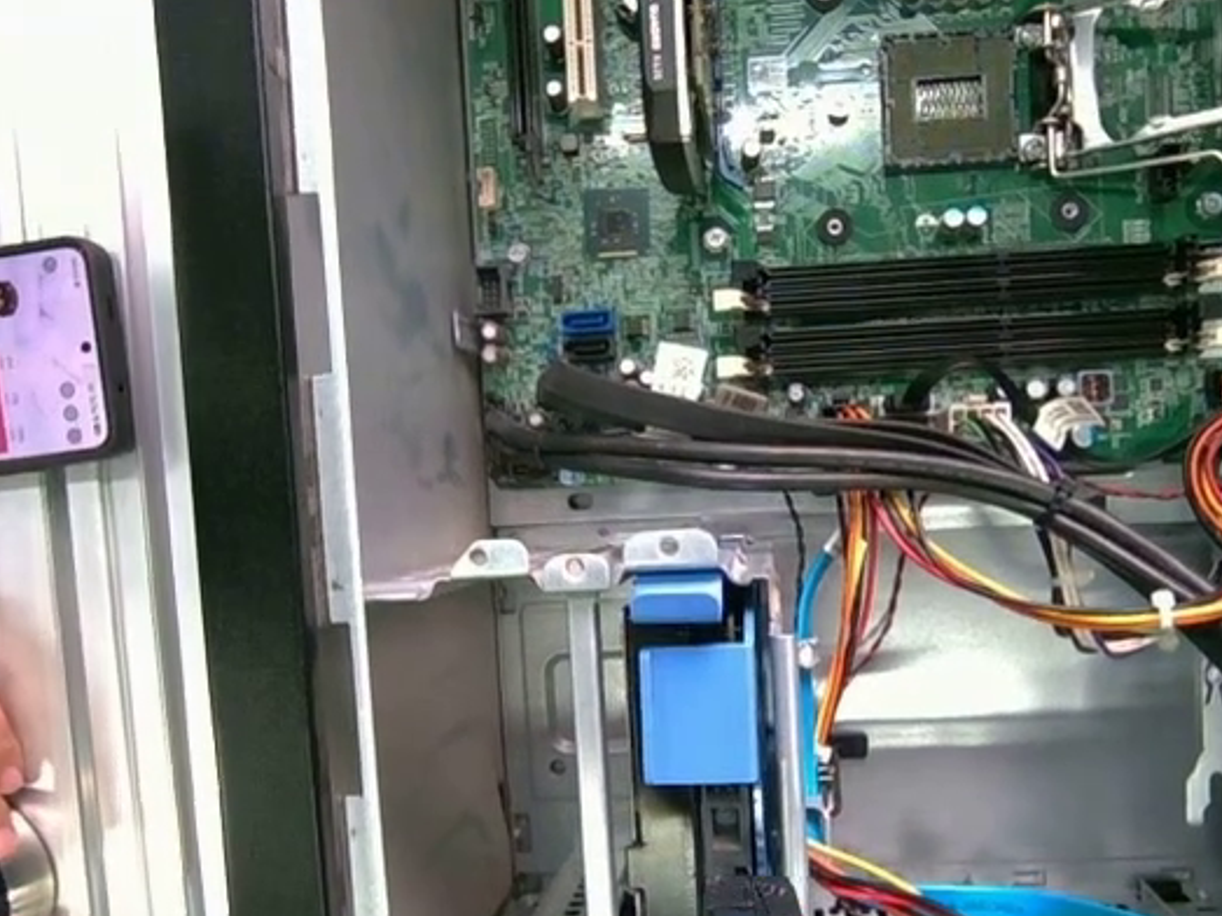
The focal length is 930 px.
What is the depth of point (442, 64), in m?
0.296
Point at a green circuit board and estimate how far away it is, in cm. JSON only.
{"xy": [802, 73], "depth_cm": 30.0}
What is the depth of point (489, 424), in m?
0.294
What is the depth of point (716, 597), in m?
0.167
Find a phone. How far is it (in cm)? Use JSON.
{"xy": [38, 386], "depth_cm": 33.2}
